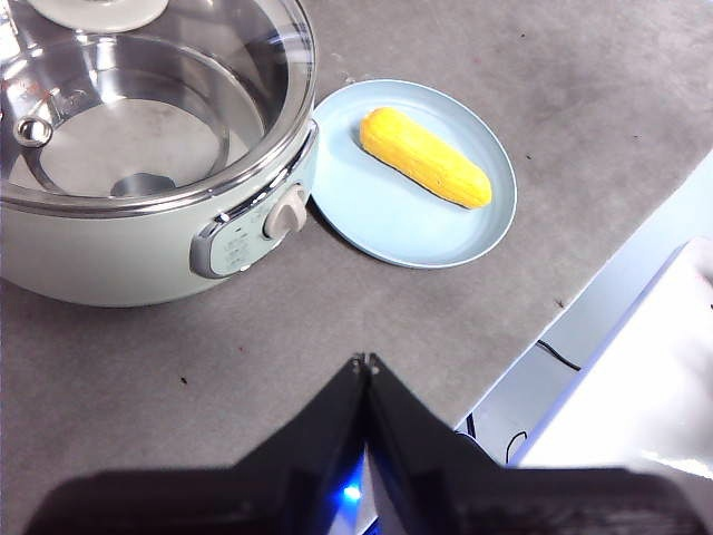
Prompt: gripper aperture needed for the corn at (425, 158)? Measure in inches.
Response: roughly 1.7 inches

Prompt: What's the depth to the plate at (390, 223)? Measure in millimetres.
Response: It's 435 millimetres away.

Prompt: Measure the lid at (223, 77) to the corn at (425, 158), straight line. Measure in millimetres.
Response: Somewhere around 178 millimetres.

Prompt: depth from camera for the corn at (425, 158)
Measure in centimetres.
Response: Around 44.3 centimetres.

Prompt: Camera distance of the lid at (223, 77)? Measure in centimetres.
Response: 39.6 centimetres from the camera.

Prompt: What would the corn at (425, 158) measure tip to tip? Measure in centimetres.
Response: It comes to about 13.7 centimetres.

